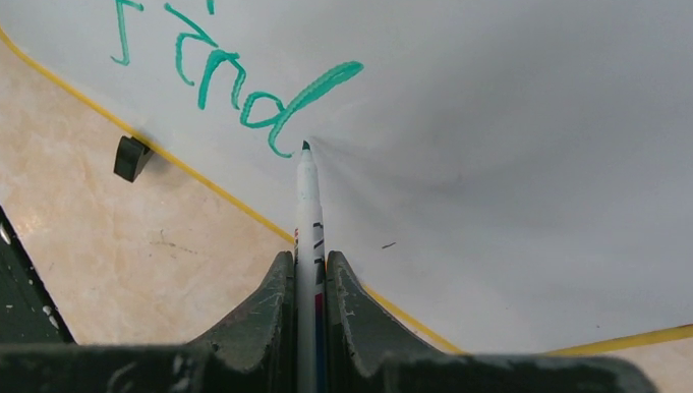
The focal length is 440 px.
From where this photo was taken, how far away is the spot at column 54, row 164?
1: 13 centimeters
2: 6 centimeters
3: 60 centimeters
4: 28 centimeters
4
Please tell me whether the spot at column 616, row 330 or the spot at column 53, row 283 is farther from the camera.
1: the spot at column 616, row 330
2: the spot at column 53, row 283
2
Could you figure out which of the spot at column 38, row 384 and the spot at column 93, row 182 is farther away?
1: the spot at column 38, row 384
2: the spot at column 93, row 182
2
Say which is nearer to the lens: the spot at column 172, row 263 or the spot at column 32, row 0.
1: the spot at column 32, row 0
2: the spot at column 172, row 263
1
Work out how far the spot at column 93, row 182 is from the spot at column 54, row 164. Use cm.
3 centimeters
How distant is the spot at column 53, row 283 from the spot at column 38, row 384?
1: 48 centimeters
2: 21 centimeters
3: 32 centimeters
3
